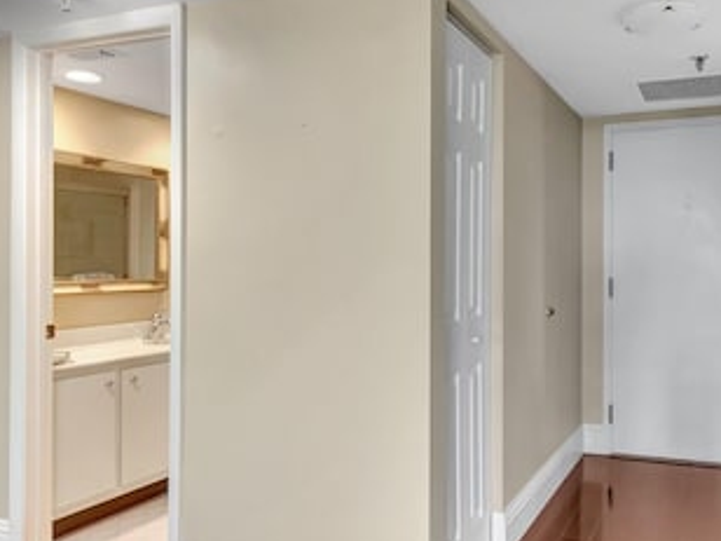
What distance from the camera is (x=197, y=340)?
255 cm

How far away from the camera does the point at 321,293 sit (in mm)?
2299

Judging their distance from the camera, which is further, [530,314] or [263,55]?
[530,314]

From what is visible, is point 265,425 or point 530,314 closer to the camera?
point 265,425

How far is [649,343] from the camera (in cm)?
399

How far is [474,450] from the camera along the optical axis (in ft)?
8.56

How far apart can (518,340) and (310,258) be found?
1147 mm

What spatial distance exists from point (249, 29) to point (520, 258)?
148cm

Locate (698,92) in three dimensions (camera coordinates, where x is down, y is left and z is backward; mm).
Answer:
(-971, -1844, -3363)

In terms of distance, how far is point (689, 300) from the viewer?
3.88 meters

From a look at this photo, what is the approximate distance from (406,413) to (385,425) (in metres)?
0.09

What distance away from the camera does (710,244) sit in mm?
3812

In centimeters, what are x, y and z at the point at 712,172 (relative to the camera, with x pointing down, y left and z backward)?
(-61, -217, -379)

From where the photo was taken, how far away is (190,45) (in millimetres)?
2580

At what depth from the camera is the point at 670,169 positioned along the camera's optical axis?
3.91 meters

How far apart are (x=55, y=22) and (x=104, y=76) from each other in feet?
2.34

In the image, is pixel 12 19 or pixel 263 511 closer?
pixel 263 511

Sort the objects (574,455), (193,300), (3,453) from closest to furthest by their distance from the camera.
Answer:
(193,300)
(3,453)
(574,455)

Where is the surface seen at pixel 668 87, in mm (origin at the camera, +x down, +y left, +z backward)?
(-978, -1651, -3331)

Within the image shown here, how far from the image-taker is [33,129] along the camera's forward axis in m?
3.04

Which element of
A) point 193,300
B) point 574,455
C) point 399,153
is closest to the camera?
point 399,153

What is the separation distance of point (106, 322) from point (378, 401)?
247cm

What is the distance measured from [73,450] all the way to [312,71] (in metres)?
2.12
